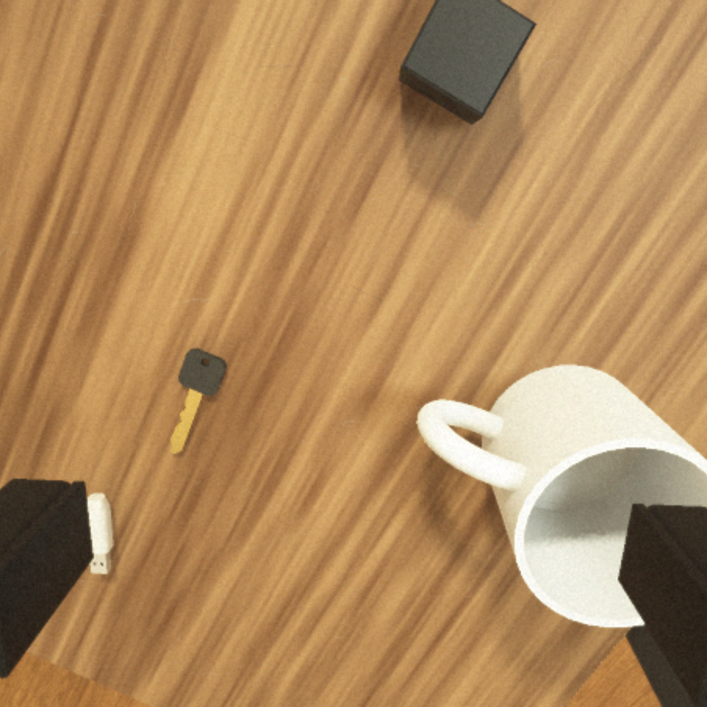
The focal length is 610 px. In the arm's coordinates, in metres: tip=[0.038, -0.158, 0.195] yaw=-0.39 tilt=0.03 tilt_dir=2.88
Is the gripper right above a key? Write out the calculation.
Key: at (197, 387)
Going straight down, the gripper lands at: (376, 315)
Offset right in the image ~ -0.077 m
Offset up in the image ~ -0.035 m
Image right, in the arm's axes = (cos(yaw), sin(yaw)) = (cos(-0.39), sin(-0.39)) = (0.925, -0.380)
Image up, in the arm's axes = (-sin(yaw), cos(yaw)) = (0.380, 0.925)
Move = offset right * image right + offset up * image up = -0.077 * (0.925, -0.380) + (-0.035) * (0.380, 0.925) = (-0.085, -0.003) m
New position = tip + move = (0.038, -0.158) + (-0.085, -0.003) = (-0.047, -0.161) m
Distance to move = sqrt((-0.085)**2 + (-0.003)**2) = 0.085 m
Lined up (within 0.02 m)? 0.085 >= 0.02, so no
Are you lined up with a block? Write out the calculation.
Block: at (465, 53)
Going straight down, the gripper lands at: (376, 315)
Offset right in the image ~ 0.025 m
Offset up in the image ~ 0.096 m
Image right, in the arm's axes = (cos(yaw), sin(yaw)) = (cos(-0.39), sin(-0.39)) = (0.925, -0.380)
Image up, in the arm's axes = (-sin(yaw), cos(yaw)) = (0.380, 0.925)
Move = offset right * image right + offset up * image up = 0.025 * (0.925, -0.380) + 0.096 * (0.380, 0.925) = (0.060, 0.079) m
New position = tip + move = (0.038, -0.158) + (0.060, 0.079) = (0.098, -0.079) m
Distance to move = sqrt(0.060**2 + 0.079**2) = 0.099 m
Lined up (within 0.02 m)? 0.099 >= 0.02, so no
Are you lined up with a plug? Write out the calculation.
Plug: at (100, 532)
Going straight down, the gripper lands at: (376, 315)
Offset right in the image ~ -0.125 m
Offset up in the image ~ -0.109 m
Image right, in the arm's axes = (cos(yaw), sin(yaw)) = (cos(-0.39), sin(-0.39)) = (0.925, -0.380)
Image up, in the arm's axes = (-sin(yaw), cos(yaw)) = (0.380, 0.925)
Move = offset right * image right + offset up * image up = -0.125 * (0.925, -0.380) + (-0.109) * (0.380, 0.925) = (-0.157, -0.053) m
New position = tip + move = (0.038, -0.158) + (-0.157, -0.053) = (-0.119, -0.211) m
Distance to move = sqrt((-0.157)**2 + (-0.053)**2) = 0.166 m
Lined up (within 0.02 m)? 0.166 >= 0.02, so no
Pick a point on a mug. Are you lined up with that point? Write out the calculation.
Mug: at (587, 493)
Going straight down, the gripper lands at: (376, 315)
Offset right in the image ~ 0.100 m
Offset up in the image ~ -0.077 m
Image right, in the arm's axes = (cos(yaw), sin(yaw)) = (cos(-0.39), sin(-0.39)) = (0.925, -0.380)
Image up, in the arm's axes = (-sin(yaw), cos(yaw)) = (0.380, 0.925)
Move = offset right * image right + offset up * image up = 0.100 * (0.925, -0.380) + (-0.077) * (0.380, 0.925) = (0.063, -0.109) m
New position = tip + move = (0.038, -0.158) + (0.063, -0.109) = (0.101, -0.267) m
Distance to move = sqrt(0.063**2 + (-0.109)**2) = 0.126 m
Lined up (within 0.02 m)? 0.126 >= 0.02, so no
